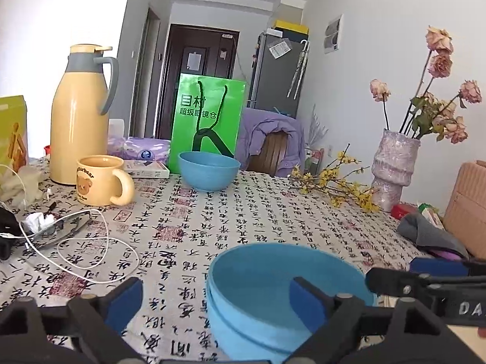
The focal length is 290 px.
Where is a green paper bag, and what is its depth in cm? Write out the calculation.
Location: (199, 129)
Endpoints: (173, 122), (238, 131)
Size in the image = sqrt((238 - 173)^2 + (131 - 122)^2) = 66 px
True size: about 16.5 cm
Depth = focal length * true size / size in the image = 290 * 16.5 / 66 = 72.5 cm
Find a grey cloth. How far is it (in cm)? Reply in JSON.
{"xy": [415, 227], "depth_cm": 57.2}
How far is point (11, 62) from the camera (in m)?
2.333
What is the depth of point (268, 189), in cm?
74.5
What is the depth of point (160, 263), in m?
0.371
